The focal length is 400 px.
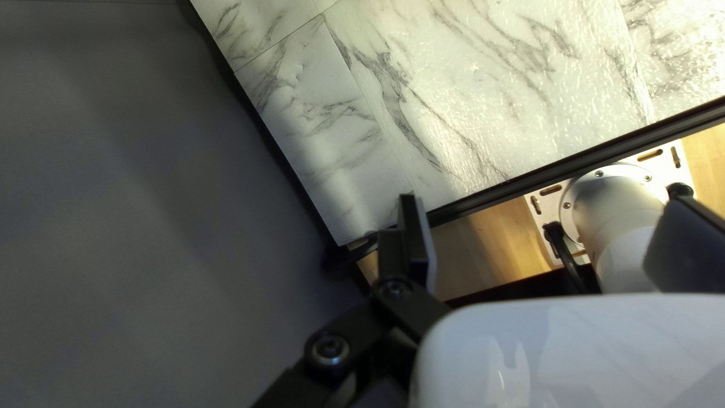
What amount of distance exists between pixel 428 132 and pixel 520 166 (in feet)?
0.431

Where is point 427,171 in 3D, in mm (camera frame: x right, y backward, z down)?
(89, -586, -62)

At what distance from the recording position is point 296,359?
0.543 meters

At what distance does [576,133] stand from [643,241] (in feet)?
1.371

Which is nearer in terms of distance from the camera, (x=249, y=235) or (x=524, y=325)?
(x=524, y=325)

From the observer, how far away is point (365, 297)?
2.394 ft

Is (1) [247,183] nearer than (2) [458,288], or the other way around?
(1) [247,183]

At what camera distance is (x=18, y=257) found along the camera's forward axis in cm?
31.9

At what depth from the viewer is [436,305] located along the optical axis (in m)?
0.100

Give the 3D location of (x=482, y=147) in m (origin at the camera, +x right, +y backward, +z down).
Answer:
(0.158, -0.554, -0.090)

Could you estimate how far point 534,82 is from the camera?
50.6cm

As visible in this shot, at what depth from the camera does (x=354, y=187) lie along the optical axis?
24.60 inches

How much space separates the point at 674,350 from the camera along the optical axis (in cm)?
7.2

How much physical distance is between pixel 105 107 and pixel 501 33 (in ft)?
1.473

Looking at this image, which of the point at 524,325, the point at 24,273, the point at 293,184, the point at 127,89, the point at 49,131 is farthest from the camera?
the point at 293,184

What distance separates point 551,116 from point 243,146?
0.418 m

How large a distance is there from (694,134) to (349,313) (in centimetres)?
56.2

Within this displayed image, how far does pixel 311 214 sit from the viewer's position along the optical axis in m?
0.669

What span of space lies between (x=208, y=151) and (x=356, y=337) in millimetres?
493

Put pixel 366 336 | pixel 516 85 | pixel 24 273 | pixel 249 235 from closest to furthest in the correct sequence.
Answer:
pixel 366 336
pixel 24 273
pixel 516 85
pixel 249 235

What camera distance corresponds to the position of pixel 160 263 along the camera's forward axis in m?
0.421

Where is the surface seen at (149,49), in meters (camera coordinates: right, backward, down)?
(-0.266, -0.510, -0.204)

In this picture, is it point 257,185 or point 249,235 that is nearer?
point 249,235
